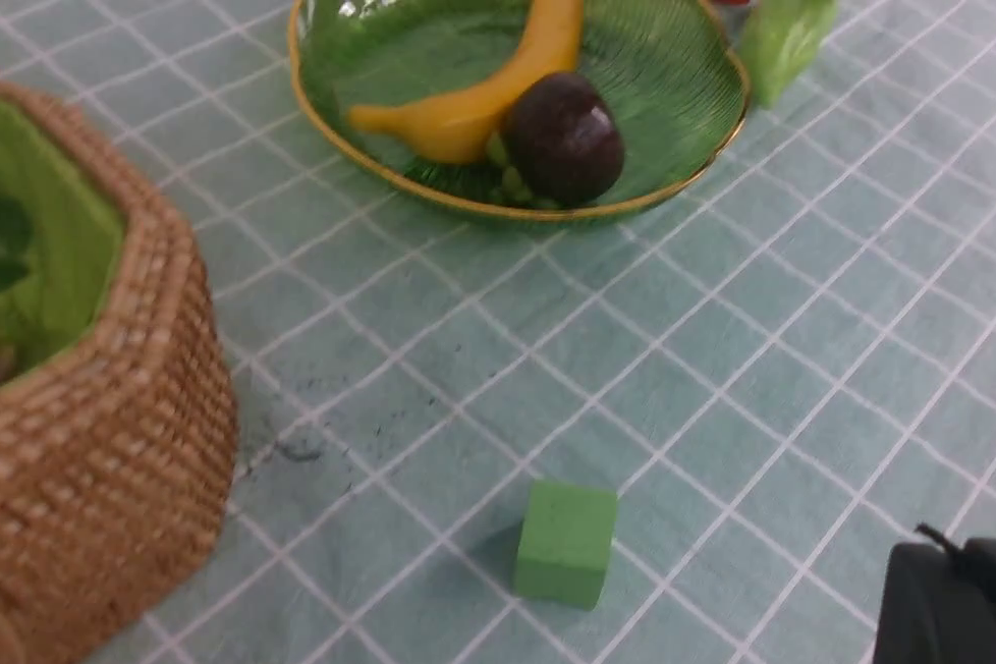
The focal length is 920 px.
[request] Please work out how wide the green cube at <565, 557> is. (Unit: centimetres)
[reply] It measures about 3.6 cm.
